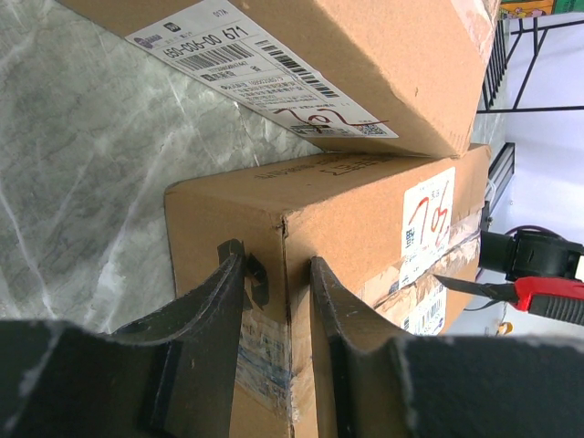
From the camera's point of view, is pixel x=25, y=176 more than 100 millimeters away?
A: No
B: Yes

B

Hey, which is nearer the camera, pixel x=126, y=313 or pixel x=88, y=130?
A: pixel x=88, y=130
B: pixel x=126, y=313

A

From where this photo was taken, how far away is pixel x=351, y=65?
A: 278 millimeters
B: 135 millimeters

B

